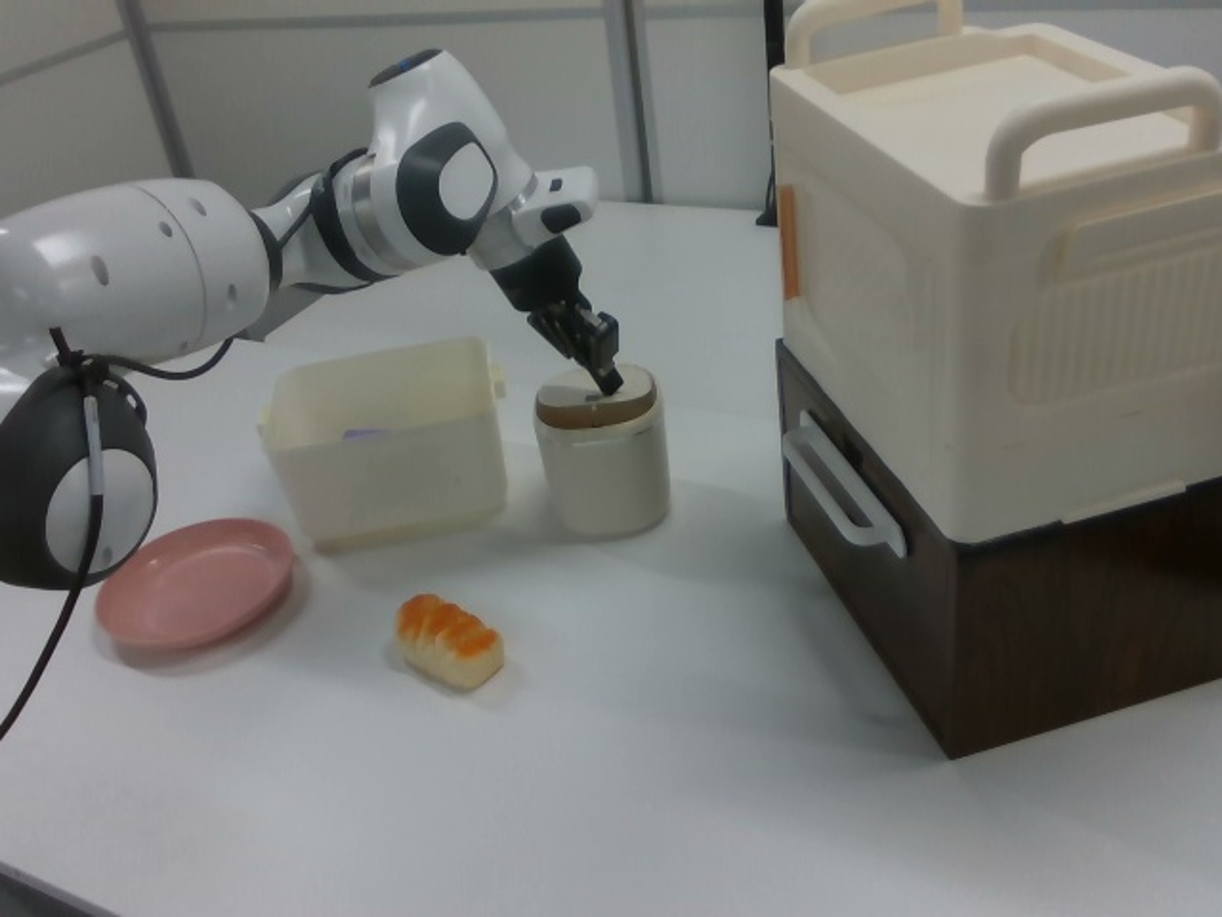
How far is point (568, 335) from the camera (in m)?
1.067
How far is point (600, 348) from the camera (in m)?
1.049
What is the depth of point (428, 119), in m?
0.904
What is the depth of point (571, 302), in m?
1.038
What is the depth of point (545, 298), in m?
1.029
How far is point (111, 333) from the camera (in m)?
0.649
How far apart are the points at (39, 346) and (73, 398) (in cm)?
4.3
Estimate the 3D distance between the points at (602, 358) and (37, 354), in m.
0.538
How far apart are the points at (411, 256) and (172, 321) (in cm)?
25.7
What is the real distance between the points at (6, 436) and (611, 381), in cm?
61.4
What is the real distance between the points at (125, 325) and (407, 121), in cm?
32.8
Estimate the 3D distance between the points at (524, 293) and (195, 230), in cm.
37.9
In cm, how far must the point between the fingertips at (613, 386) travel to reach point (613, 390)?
1.5
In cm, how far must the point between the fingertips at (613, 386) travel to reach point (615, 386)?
1.6
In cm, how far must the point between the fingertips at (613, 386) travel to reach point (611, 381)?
2.1
